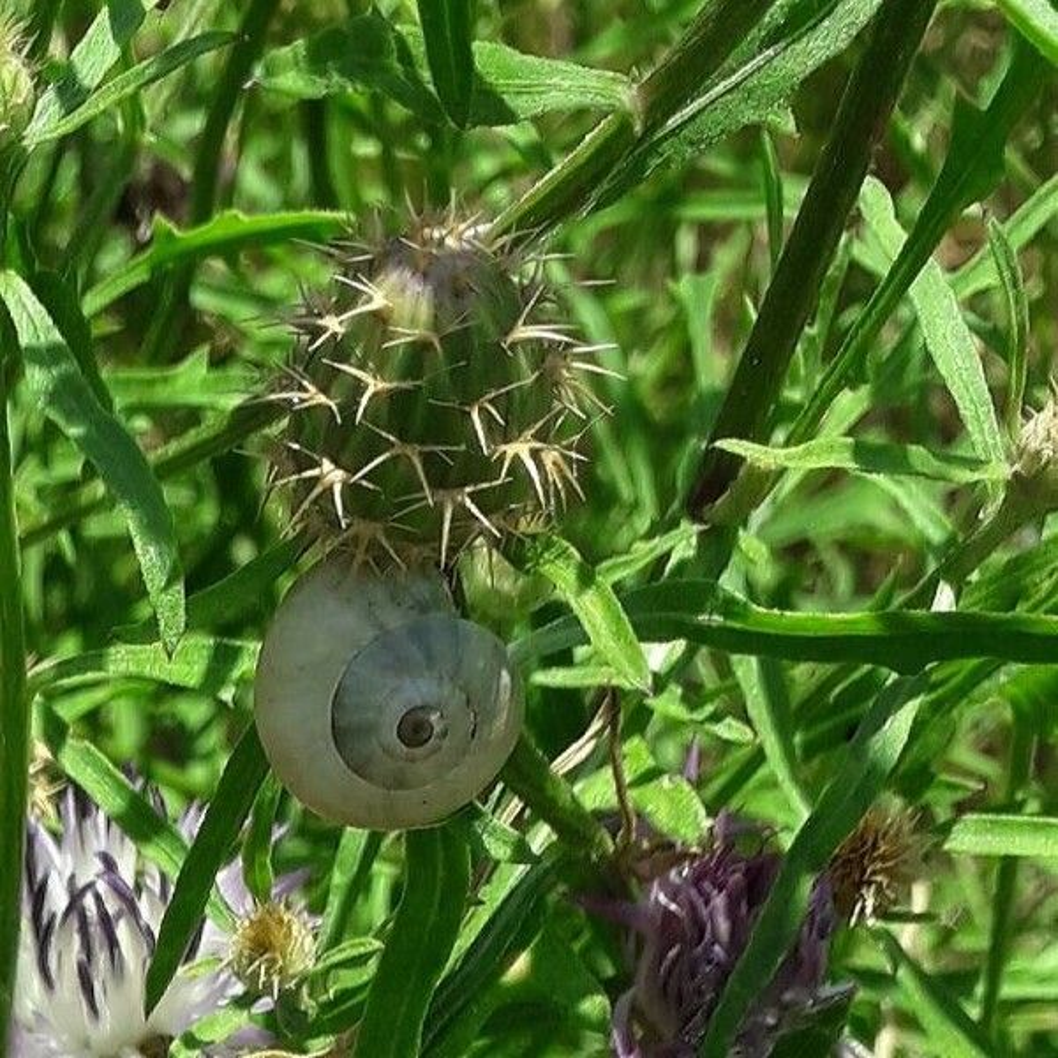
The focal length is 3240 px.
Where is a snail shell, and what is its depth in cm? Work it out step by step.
Pixel: (381, 699)
Edges: (286, 596), (476, 794)
Apparent size = sqrt((476 - 286)^2 + (794 - 596)^2) = 274 px
True size: about 1.5 cm
Distance = focal length * true size / apparent size = 3240 * 1.5 / 274 = 17.7 cm
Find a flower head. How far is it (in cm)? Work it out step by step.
Pixel: (110, 942)
Edges: (71, 787), (134, 1055)
Apparent size = sqrt((134 - 71)^2 + (1055 - 787)^2) = 275 px
True size: about 1.8 cm
Distance = focal length * true size / apparent size = 3240 * 1.8 / 275 = 21.2 cm
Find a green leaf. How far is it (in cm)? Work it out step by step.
Pixel: (409, 71)
Edges: (265, 57), (628, 92)
Apparent size = sqrt((628 - 265)^2 + (92 - 57)^2) = 365 px
True size: about 2.2 cm
Distance = focal length * true size / apparent size = 3240 * 2.2 / 365 = 19.5 cm
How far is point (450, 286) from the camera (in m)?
0.171
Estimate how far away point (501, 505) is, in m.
0.174
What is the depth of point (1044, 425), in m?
0.195
